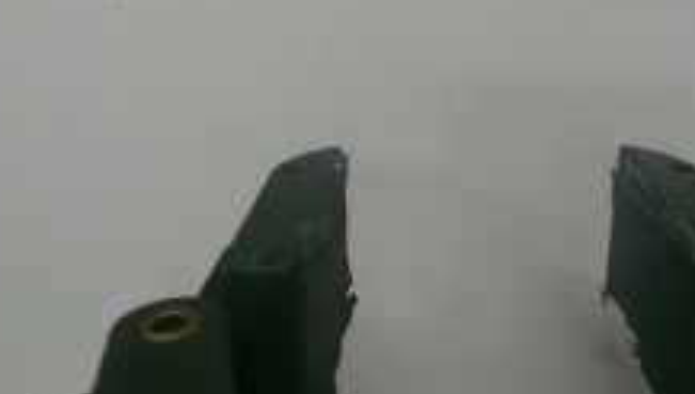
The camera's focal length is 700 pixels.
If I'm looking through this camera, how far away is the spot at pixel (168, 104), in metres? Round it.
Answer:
About 0.17 m
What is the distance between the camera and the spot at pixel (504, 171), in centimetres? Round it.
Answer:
About 14 cm
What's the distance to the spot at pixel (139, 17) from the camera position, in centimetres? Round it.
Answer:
About 20 cm
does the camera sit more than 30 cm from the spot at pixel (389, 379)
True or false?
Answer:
False
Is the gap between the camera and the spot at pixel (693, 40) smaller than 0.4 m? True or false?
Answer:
True
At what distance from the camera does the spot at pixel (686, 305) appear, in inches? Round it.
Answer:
About 3 in
